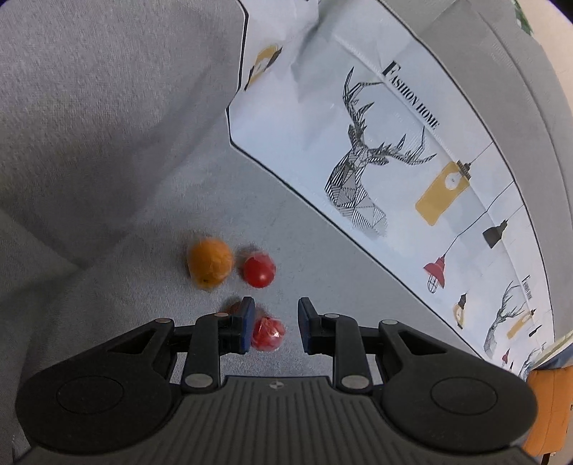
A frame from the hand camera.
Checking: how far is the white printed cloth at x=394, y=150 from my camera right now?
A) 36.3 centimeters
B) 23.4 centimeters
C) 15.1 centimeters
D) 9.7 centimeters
A) 36.3 centimeters
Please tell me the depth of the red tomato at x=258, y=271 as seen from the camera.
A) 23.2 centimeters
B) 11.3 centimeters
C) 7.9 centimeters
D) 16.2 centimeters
A) 23.2 centimeters
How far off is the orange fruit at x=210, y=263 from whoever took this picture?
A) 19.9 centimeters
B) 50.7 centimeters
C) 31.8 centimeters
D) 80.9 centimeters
A) 19.9 centimeters
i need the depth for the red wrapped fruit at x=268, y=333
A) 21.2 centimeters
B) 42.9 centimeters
A) 21.2 centimeters
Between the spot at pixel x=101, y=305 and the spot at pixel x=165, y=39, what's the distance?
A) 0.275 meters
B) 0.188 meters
B) 0.188 meters
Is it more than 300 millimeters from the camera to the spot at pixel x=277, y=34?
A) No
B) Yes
A) No
